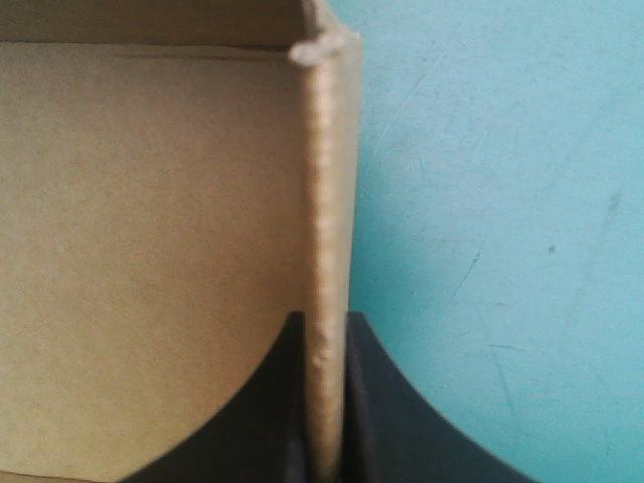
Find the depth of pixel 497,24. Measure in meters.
It's about 0.251m away.
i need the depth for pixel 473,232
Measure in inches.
It's about 10.0in away.
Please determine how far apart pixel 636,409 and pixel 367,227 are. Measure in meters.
Somewhere around 0.160m.
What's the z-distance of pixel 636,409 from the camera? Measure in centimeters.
About 24.8cm from the camera.
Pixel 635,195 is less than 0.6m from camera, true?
Yes
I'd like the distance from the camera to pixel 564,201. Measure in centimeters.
I'd say 25.0cm.
